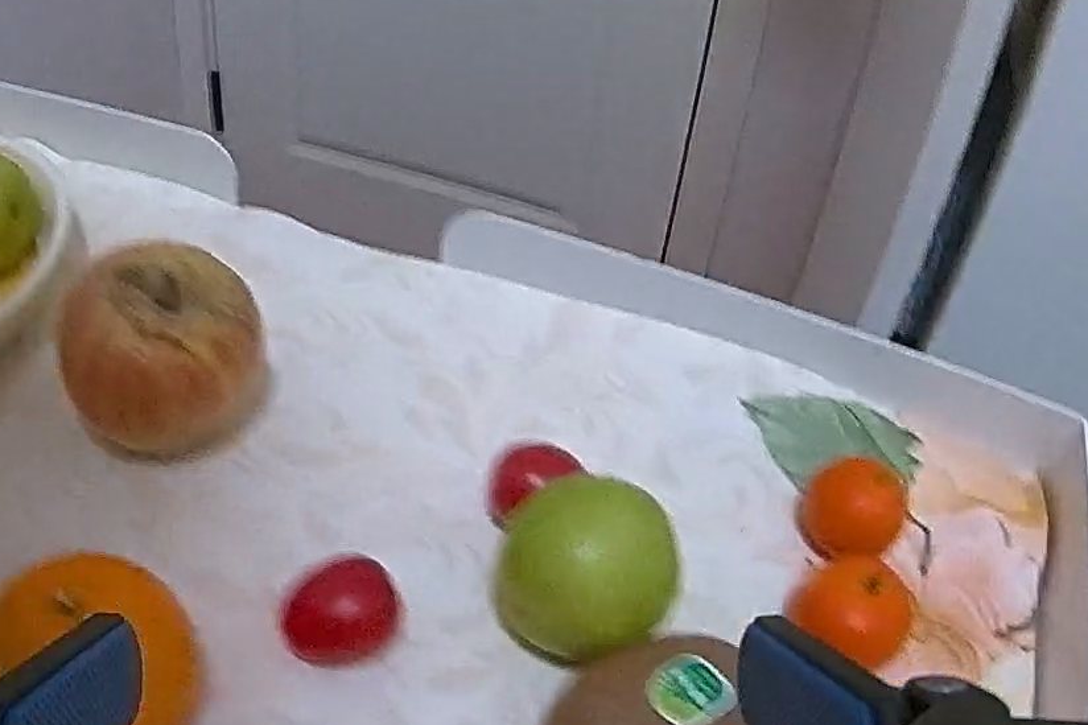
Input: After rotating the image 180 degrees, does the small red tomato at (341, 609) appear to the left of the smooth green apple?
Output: No.
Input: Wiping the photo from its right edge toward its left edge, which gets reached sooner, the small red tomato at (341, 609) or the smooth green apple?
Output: The smooth green apple.
